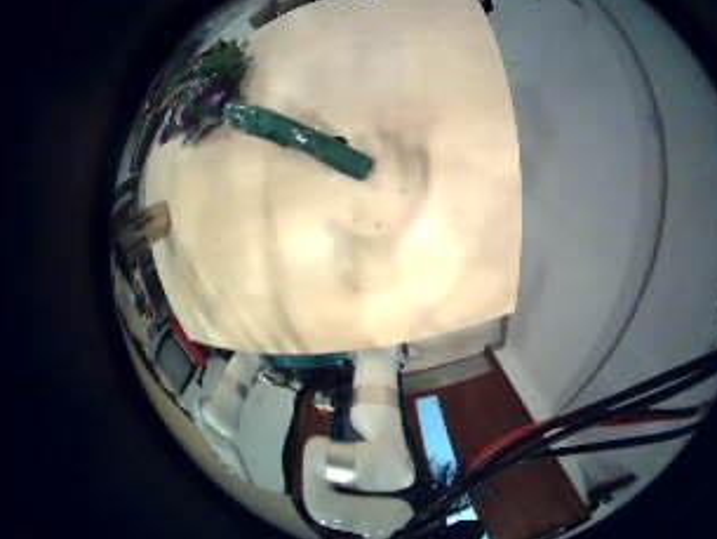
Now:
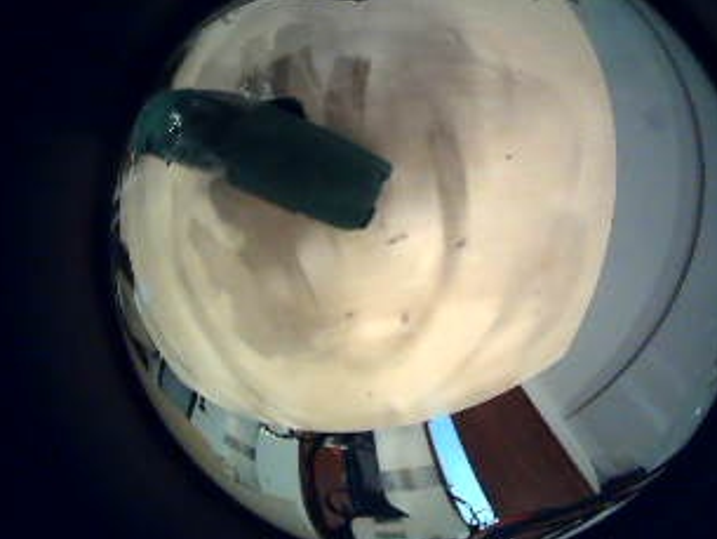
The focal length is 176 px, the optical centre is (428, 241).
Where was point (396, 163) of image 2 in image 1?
[378, 163]
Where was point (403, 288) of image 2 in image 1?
[378, 208]
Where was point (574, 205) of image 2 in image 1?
[468, 179]
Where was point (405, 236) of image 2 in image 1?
[380, 187]
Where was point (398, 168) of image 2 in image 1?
[378, 164]
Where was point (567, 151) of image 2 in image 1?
[458, 153]
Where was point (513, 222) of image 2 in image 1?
[425, 185]
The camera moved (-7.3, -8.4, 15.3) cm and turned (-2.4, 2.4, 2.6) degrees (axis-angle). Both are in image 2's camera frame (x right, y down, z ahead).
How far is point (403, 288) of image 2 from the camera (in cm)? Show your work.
Same point in image 1: (378, 208)
Lens distortion: small
Corrected for the turn = (378, 208) rotated by (2.4, -2.4, -2.6) degrees = (368, 202)
Parallax in y = 202 - 288 = -86 px
Pixels from centre = 202 - 241 = -39 px
Depth = (focal length * move down - pixels from centre * move ahead) / parallax = (176 * (-8.4) - (-39) * 15.3) / (-86) = (-1478.4 - (-596.7)) / (-86) = -881.7 / (-86) = 10.3 cm
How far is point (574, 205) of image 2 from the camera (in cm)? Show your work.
Same point in image 1: (468, 179)
Lens distortion: too large to triangulate
Estimated depth ≈ 11.8 cm
